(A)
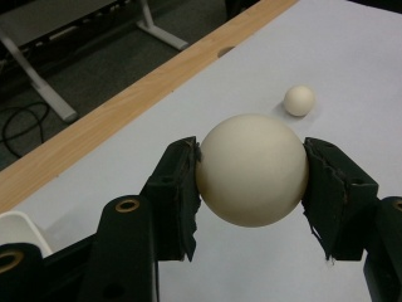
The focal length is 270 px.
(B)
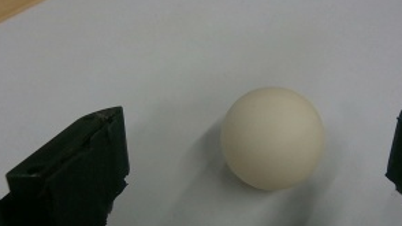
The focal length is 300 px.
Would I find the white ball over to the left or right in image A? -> Right
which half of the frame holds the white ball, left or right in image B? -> Right
